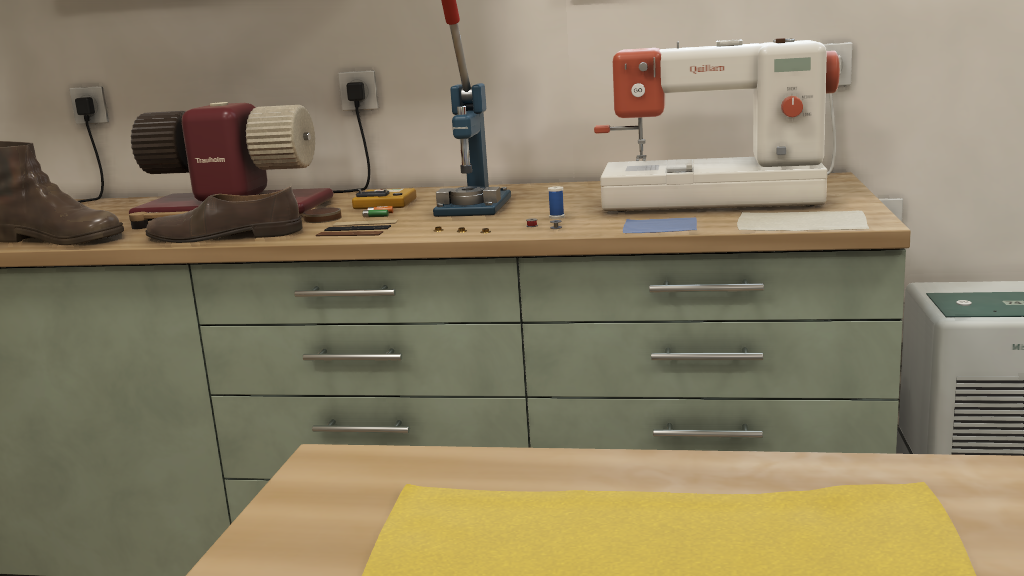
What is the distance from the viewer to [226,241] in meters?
1.712

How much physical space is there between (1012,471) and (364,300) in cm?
125.6

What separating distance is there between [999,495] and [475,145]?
143.9cm

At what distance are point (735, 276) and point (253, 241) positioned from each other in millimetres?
838

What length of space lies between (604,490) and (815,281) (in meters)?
1.073

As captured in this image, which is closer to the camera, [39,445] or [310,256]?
[310,256]

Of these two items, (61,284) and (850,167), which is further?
(850,167)

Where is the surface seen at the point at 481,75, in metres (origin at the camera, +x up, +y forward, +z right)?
(0.459, 2.062, -0.066)

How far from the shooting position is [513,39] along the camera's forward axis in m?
2.029

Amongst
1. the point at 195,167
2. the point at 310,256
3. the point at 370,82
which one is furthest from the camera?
the point at 370,82

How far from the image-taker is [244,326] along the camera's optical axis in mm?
1732

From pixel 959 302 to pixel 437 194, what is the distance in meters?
1.002

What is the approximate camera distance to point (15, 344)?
1827mm

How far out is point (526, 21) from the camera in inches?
79.30

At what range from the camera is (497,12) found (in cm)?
201.9

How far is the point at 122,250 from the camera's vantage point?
170.9 cm

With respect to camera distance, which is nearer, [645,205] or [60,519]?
[645,205]

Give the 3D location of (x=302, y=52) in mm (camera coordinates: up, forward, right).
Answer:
(522, 2116, -464)

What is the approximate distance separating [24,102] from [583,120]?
52.36 inches

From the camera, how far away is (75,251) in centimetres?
172.6

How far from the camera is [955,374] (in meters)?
1.737

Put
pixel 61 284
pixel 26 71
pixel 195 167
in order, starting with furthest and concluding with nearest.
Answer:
pixel 26 71 → pixel 195 167 → pixel 61 284

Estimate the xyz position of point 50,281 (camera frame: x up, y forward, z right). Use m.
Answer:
(0.012, 1.776, -0.858)
